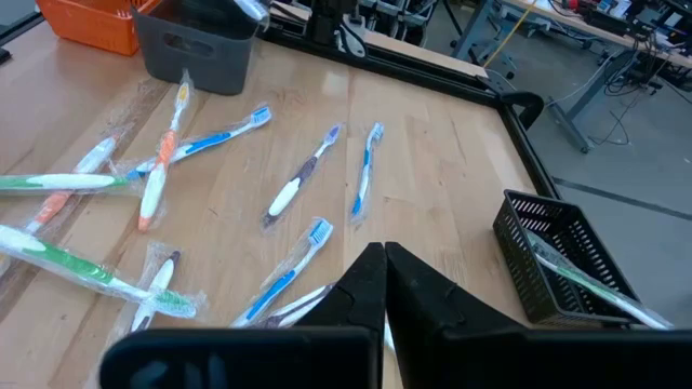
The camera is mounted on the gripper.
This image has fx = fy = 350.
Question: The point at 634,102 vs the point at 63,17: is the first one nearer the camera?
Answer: no

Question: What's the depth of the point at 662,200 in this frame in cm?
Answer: 247.6 cm

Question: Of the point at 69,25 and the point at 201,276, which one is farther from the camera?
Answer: the point at 69,25

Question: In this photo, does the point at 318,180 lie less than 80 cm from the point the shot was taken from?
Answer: yes

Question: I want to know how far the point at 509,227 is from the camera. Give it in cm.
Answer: 39.9 cm

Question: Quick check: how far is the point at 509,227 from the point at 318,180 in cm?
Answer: 22.6 cm

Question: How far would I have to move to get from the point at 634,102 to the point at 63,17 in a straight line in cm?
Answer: 471.7 cm

